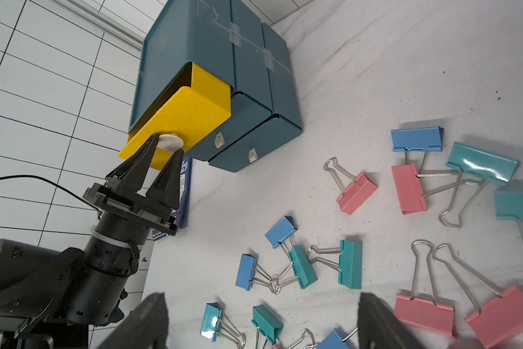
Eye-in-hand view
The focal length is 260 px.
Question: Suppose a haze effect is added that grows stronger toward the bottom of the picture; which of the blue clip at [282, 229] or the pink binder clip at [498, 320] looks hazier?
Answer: the pink binder clip

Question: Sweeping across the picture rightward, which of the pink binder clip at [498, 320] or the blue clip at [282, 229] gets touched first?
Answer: the blue clip

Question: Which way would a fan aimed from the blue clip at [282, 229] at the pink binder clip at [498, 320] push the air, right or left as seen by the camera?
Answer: right

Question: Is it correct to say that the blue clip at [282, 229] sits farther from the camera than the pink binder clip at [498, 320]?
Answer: yes

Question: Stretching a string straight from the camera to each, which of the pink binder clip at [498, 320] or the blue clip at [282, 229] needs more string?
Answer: the blue clip

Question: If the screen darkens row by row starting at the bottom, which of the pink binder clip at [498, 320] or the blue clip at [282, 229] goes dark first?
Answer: the pink binder clip

